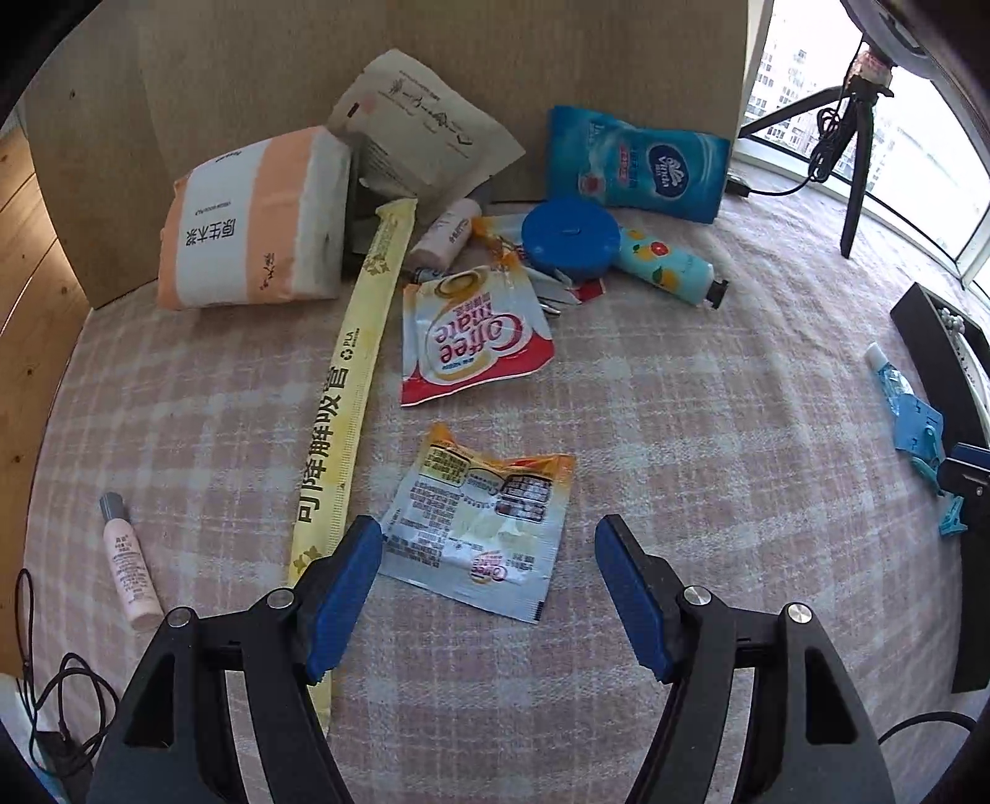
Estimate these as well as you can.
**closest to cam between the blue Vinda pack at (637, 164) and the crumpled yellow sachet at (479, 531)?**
The crumpled yellow sachet.

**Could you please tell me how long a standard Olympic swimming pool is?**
An Olympic swimming pool is 50 metres long.

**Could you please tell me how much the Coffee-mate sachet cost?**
I'm sorry, but I can't tell its price from the photo.

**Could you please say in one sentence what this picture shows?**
It shows a gripper above a checked cloth with assorted sachets, tubes and tissue packs on it.

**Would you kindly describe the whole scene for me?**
Several packets, tubes and other small items lie on a checked cloth, with a cardboard panel standing behind them. Two gripper fingers with blue pads reach in from the bottom. A small black tripod stands near a bright window at the upper right.

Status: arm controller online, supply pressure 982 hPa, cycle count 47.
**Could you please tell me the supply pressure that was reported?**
It is 982 hPa.

